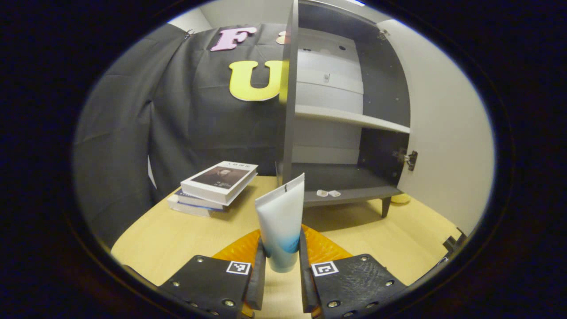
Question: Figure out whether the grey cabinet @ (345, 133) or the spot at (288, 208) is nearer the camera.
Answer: The spot at (288, 208)

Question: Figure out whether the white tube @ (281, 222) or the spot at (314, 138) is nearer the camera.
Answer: The white tube @ (281, 222)

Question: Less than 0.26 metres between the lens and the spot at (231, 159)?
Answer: No

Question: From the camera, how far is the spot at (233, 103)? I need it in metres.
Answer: Approximately 0.513 metres

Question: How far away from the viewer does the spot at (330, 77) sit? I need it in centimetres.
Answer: Approximately 30.1 centimetres

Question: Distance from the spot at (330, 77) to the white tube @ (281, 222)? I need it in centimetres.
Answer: Approximately 38.9 centimetres

